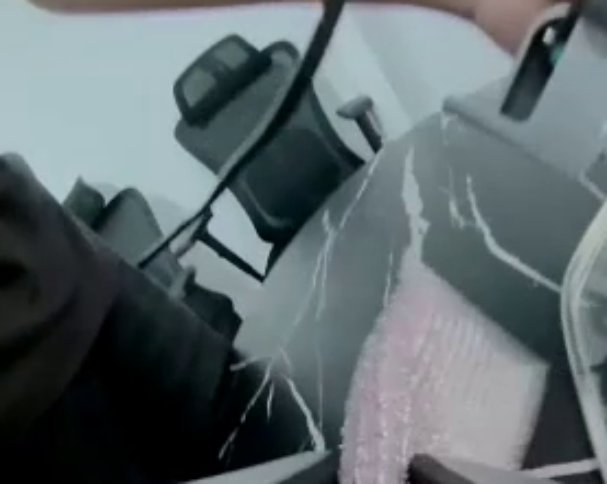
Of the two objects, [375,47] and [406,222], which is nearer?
[406,222]

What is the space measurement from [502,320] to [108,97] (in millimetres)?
1407

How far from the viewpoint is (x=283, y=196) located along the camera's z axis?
1.232m

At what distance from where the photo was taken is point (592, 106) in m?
0.076

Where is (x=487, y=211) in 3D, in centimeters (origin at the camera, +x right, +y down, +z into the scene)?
(14.7, -2.8, 24.1)

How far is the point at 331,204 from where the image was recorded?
1.542 ft

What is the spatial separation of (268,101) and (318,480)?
1.176 meters

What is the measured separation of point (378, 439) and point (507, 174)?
263 mm

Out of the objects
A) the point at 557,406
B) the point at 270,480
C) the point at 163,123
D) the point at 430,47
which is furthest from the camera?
the point at 163,123

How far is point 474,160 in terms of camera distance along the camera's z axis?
311 mm

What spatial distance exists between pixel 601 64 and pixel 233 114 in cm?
117.4

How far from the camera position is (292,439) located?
209 mm

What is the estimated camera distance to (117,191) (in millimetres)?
1247

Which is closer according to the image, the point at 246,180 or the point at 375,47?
the point at 375,47

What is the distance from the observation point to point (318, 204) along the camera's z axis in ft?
4.045

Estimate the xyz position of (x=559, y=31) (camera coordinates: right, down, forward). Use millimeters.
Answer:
(77, -72, 78)

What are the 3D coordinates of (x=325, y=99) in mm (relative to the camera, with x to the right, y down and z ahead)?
(62, -494, 1126)

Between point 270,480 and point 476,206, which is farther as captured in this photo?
point 476,206

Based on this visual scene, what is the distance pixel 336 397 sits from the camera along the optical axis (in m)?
0.210

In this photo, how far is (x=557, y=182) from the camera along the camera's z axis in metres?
0.207

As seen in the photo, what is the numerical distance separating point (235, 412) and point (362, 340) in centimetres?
14.0

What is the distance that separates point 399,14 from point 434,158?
694 millimetres

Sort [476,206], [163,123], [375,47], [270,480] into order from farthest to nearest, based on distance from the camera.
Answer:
[163,123] → [375,47] → [476,206] → [270,480]
